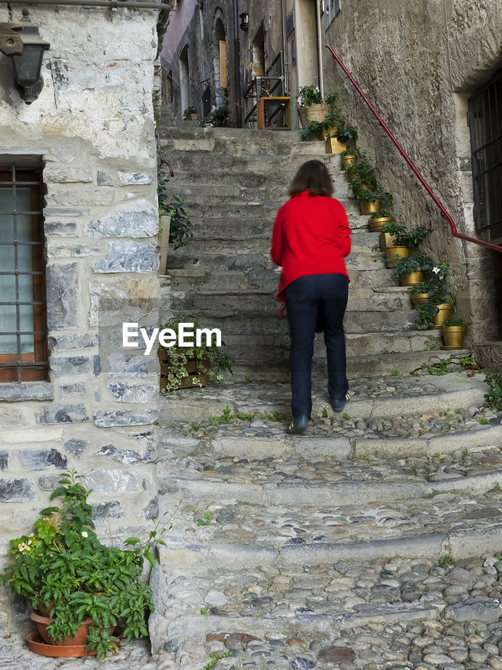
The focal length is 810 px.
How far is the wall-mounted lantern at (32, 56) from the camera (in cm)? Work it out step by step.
Edges: (23, 8), (29, 103)
Real span: about 38.8 cm
Apparent span = sqrt((29 - 23)^2 + (103 - 8)^2) = 95 px
Distance = focal length * real span / apparent span = 810 * 38.8 / 95 = 330.8 cm
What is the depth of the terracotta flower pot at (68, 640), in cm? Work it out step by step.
Edges: (30, 615), (91, 623)
Real span: about 25.0 cm
Apparent span = sqrt((91 - 30)^2 + (623 - 615)^2) = 62 px
Distance = focal length * real span / apparent span = 810 * 25.0 / 62 = 326.6 cm
